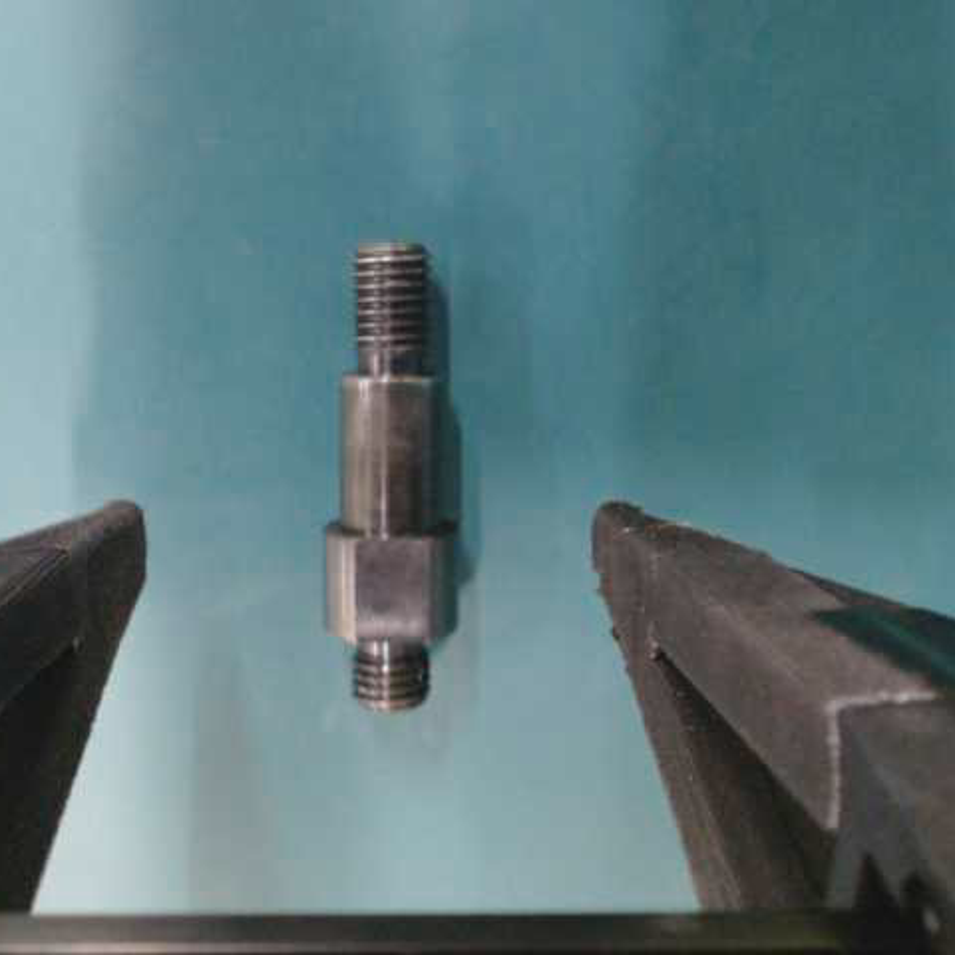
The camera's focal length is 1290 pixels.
Operator: how long the shaft near 392,472 is?
Robot: 2.7 in
